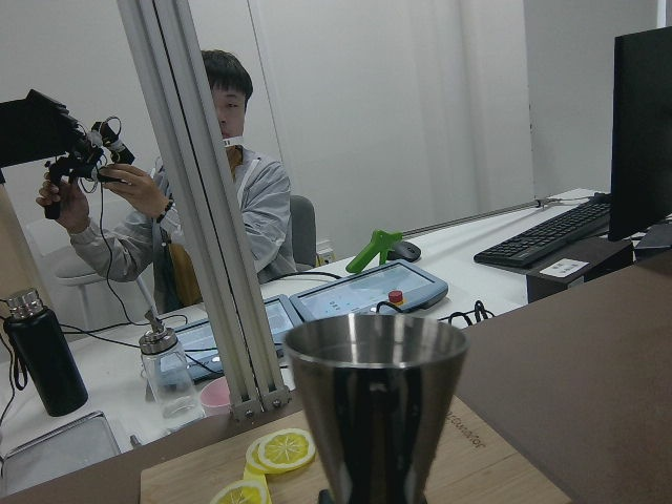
camera-to-point at (292,339) distance (mm) = 128
larger camera distance the point at (439,174) or the point at (521,353) = point at (439,174)
depth reading for the point at (456,27) (mm) = 2321
the point at (554,305) z distance from camera (mm) = 702
relative depth the point at (515,164) wrt the point at (260,454) (mm) = 1820
dist the point at (292,339) to the point at (554,305) (mm) = 662
